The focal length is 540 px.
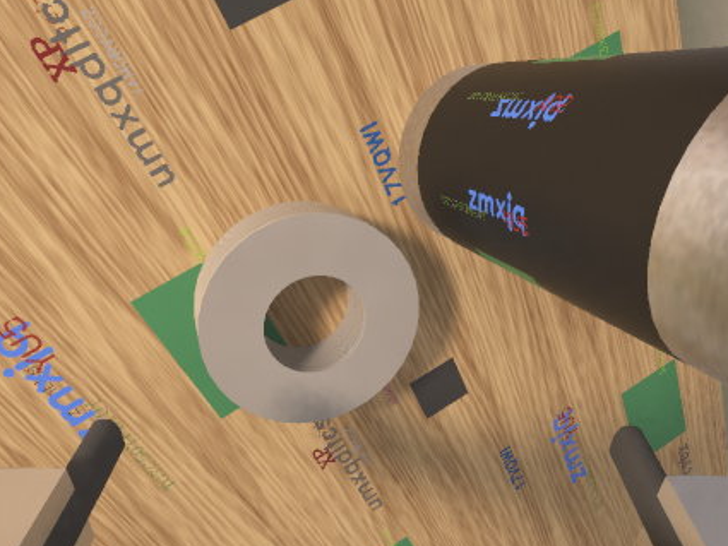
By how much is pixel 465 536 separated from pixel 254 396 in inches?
5.57

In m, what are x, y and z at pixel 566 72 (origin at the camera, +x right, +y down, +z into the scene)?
(0.044, -0.043, 0.121)

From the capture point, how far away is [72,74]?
0.144 metres

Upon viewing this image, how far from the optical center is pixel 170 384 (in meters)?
0.175

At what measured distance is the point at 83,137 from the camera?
5.84 inches

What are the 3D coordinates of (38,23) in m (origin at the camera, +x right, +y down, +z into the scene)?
(-0.078, -0.060, 0.139)

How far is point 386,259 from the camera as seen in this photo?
0.546ft

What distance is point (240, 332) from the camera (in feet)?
0.518

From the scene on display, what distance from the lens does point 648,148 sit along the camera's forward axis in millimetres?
89

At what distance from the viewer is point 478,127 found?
0.136 m

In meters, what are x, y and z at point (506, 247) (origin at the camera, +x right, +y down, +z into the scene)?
(0.034, -0.006, 0.130)

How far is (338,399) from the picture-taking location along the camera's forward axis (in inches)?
6.92

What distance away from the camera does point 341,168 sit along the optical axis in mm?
174

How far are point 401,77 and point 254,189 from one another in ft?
0.185
